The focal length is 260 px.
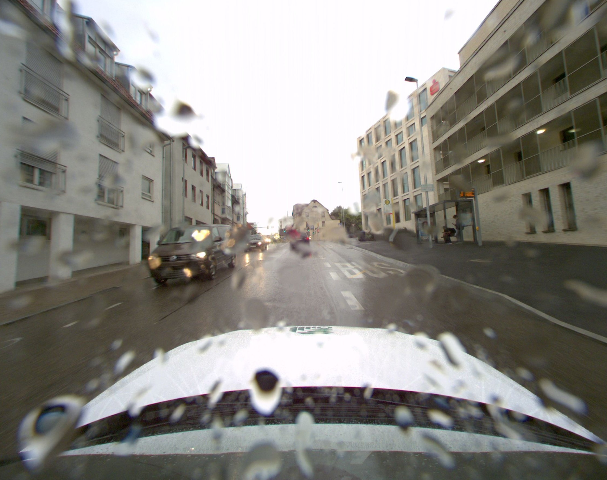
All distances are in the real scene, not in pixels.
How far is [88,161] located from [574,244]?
68.7 ft

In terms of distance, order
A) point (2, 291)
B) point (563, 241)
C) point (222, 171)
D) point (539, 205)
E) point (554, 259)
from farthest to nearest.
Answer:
point (222, 171) > point (539, 205) > point (563, 241) > point (554, 259) > point (2, 291)

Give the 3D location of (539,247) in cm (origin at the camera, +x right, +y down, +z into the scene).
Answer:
(1012, 31, 1115)

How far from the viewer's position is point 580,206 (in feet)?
37.0

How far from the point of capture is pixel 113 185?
1242 centimetres

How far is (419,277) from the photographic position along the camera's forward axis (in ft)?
26.6

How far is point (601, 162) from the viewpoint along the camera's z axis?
1031cm

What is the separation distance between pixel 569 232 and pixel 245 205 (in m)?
41.9

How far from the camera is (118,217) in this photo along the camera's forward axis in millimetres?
12722

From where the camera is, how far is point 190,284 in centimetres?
830

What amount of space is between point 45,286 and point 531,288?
1367 cm

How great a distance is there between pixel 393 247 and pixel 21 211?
17295 millimetres

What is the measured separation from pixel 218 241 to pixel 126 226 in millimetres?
9615

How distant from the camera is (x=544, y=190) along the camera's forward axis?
14.8 m

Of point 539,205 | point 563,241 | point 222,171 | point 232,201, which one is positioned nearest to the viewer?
point 563,241

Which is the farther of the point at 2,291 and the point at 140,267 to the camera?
the point at 140,267

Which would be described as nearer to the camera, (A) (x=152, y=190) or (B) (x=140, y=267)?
(B) (x=140, y=267)

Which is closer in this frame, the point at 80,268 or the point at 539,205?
the point at 80,268

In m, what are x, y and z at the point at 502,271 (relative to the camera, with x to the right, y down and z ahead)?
(5.83, 0.90, 7.65)

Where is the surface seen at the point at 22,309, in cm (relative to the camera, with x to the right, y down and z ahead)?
(-649, 157, 627)

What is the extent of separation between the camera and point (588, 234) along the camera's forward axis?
436 inches

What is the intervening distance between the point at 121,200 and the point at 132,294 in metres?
4.77

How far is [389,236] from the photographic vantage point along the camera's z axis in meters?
29.3
